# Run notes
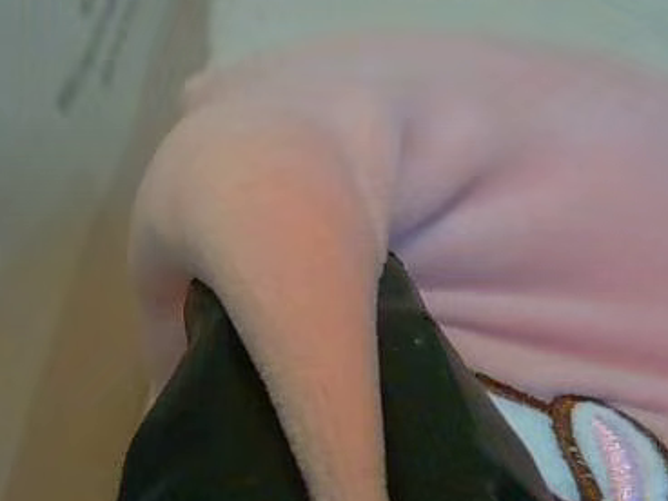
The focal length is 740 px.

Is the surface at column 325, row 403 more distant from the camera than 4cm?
Yes
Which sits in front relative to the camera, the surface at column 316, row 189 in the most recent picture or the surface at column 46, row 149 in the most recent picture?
The surface at column 316, row 189 in the most recent picture
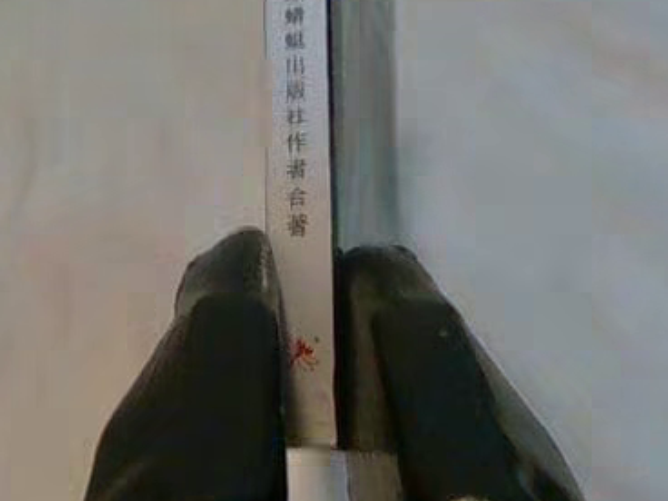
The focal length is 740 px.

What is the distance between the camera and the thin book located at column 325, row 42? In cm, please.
8cm
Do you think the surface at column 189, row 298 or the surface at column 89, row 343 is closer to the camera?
The surface at column 189, row 298
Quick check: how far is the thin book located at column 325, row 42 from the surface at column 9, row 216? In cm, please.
34cm
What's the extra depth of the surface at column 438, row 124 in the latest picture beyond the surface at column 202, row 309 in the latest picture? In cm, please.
32cm
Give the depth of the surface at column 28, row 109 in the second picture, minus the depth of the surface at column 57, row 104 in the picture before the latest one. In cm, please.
13cm
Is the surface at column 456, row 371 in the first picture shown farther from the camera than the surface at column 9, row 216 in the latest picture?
No
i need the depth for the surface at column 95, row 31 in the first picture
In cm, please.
41cm
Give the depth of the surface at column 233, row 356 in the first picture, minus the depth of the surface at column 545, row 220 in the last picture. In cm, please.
-26cm
